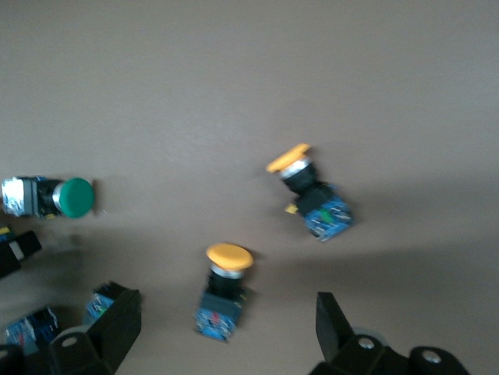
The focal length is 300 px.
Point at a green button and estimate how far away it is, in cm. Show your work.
Pixel: (76, 197)
Opposite edges: (76, 178), (76, 217)
Size in pixels = 217 - 178 = 39 px
Real size ≈ 3.7 cm
Distance from the camera = focal length × real size / size in pixels = 300 × 3.7 / 39 = 28.5 cm
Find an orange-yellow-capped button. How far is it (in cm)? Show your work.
Pixel: (229, 257)
Opposite edges: (208, 257), (252, 257)
Size in pixels = 252 - 208 = 44 px
Real size ≈ 3.8 cm
Distance from the camera = focal length × real size / size in pixels = 300 × 3.8 / 44 = 25.9 cm
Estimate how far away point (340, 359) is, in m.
0.094
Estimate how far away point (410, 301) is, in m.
0.263
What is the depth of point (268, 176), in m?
0.276
